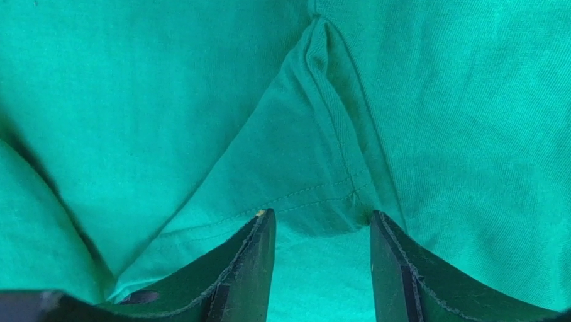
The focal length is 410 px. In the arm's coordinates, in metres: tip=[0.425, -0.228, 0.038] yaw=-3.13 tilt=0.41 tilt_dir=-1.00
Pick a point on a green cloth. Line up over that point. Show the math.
Green cloth: pixel (466, 85)
Going straight down, the gripper lands at: (331, 202)
Gap right in the picture ≈ 0.043 m
Gap up in the picture ≈ 0.050 m
Picture right, in the arm's axes = (cos(yaw), sin(yaw)) = (cos(-3.13), sin(-3.13)) = (-1.000, -0.012)
Picture up, in the arm's axes = (-sin(yaw), cos(yaw)) = (0.012, -1.000)
Move = gap right × picture right + gap up × picture up = 0.043 × (-1.000, -0.012) + 0.050 × (0.012, -1.000) = (-0.042, -0.051) m
New position = tip + move = (0.425, -0.228) + (-0.042, -0.051) = (0.383, -0.279) m
Distance to move = √((-0.042)² + (-0.051)²) = 0.066 m
Lined up before moving (within 0.02 m)? 0.066 ≥ 0.02, so no
